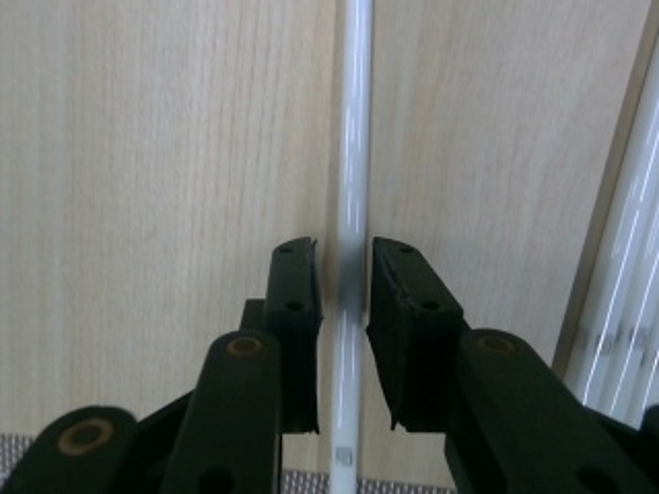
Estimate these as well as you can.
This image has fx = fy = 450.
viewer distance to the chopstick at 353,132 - 108 millimetres.
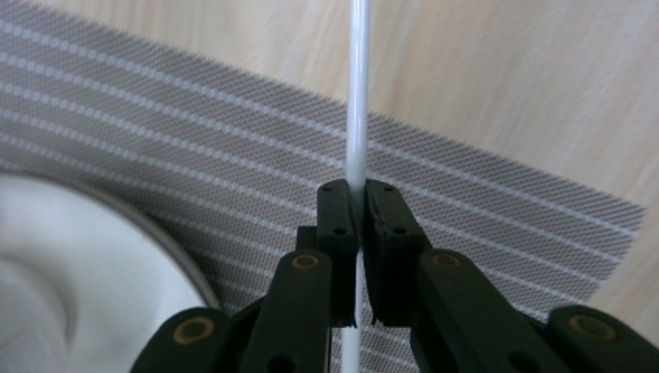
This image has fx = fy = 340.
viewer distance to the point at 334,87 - 142 millimetres.
